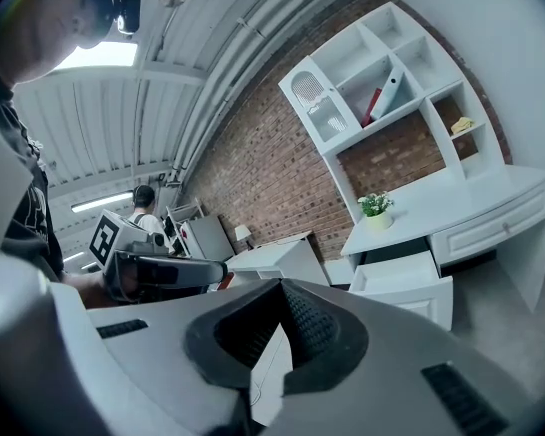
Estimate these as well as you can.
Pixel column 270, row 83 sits 1.23 m from the camera.
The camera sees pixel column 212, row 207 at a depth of 2.69 m.
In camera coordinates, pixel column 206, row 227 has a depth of 2.37 m.
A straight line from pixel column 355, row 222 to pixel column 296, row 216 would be 0.74 m long.
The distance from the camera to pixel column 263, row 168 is 1.66 m.
